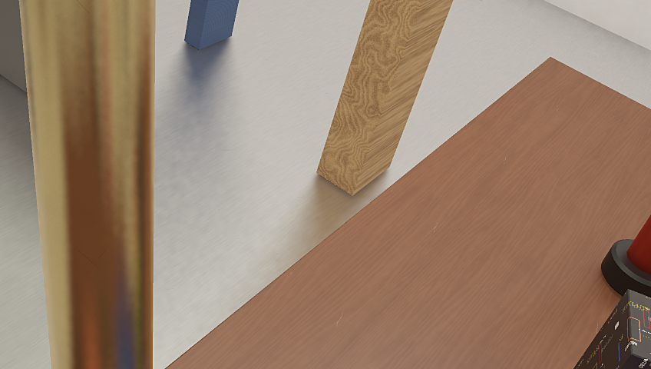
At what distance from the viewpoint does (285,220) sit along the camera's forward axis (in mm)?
1903

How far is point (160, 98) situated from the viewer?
84.79 inches

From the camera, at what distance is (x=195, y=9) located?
2334 mm

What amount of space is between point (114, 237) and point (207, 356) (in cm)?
39.0

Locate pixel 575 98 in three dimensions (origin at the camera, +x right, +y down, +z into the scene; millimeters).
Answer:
(401, -138, 1314)

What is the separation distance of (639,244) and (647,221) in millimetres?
28

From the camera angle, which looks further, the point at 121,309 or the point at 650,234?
the point at 650,234

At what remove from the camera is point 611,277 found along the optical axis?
3.117ft

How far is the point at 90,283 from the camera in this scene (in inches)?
14.66

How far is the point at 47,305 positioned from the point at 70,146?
0.337 ft

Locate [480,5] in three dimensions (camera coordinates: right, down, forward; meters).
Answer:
(0.607, -0.697, 3.192)

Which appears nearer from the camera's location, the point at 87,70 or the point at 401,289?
the point at 87,70

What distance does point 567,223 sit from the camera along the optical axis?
1036mm

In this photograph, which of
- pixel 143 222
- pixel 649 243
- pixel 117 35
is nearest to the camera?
pixel 117 35

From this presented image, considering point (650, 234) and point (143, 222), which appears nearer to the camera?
point (143, 222)

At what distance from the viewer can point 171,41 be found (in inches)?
94.17

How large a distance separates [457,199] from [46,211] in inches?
28.24

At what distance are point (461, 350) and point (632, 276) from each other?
249mm

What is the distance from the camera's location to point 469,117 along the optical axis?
2.49 m

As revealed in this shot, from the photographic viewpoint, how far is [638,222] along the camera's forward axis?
1079mm

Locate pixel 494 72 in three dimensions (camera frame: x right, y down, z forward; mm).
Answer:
(574, -379, 2772)

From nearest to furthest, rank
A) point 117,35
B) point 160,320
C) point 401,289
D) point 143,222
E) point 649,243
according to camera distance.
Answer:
point 117,35, point 143,222, point 401,289, point 649,243, point 160,320

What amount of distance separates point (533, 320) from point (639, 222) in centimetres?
29.4
